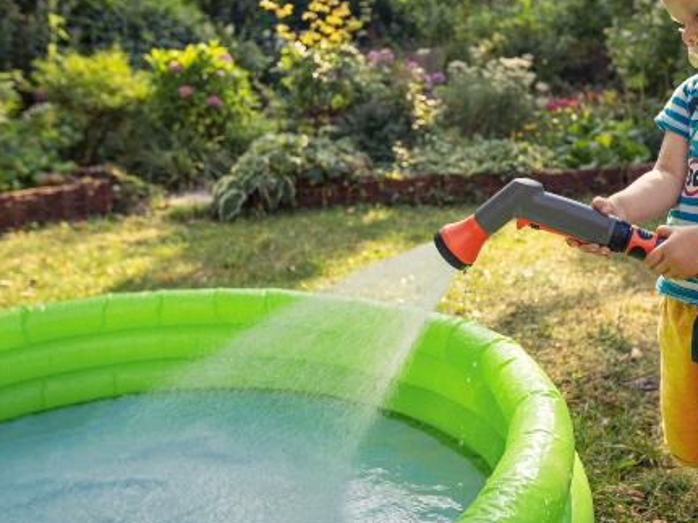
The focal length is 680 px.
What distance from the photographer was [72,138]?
7457 mm

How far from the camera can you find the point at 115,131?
25.8 ft

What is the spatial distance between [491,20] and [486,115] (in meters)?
5.73

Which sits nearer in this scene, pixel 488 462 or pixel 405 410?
pixel 488 462

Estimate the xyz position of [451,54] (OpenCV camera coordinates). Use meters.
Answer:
(1.73, -3.51, 11.08)

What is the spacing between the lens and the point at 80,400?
2896 millimetres

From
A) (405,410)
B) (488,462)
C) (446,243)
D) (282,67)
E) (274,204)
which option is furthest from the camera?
(282,67)

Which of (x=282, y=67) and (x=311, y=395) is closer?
(x=311, y=395)

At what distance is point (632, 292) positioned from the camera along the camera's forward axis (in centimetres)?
345

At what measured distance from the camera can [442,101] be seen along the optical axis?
7.85 meters

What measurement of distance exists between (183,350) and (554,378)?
57.9 inches

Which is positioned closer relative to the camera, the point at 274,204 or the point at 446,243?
the point at 446,243

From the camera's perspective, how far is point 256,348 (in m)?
2.75

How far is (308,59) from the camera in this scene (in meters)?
7.36

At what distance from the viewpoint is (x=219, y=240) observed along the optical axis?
203 inches

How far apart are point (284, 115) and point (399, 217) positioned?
275cm

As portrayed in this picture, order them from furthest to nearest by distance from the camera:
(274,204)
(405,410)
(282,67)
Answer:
(282,67), (274,204), (405,410)

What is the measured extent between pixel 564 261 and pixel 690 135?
2656 millimetres

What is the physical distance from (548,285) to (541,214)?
243cm

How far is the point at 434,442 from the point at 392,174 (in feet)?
13.6

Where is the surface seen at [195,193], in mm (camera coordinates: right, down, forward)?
(-1595, -740, 7404)

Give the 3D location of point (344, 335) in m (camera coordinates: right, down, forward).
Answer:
(-0.01, 0.28, 2.63)

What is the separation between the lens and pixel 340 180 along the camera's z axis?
628 centimetres
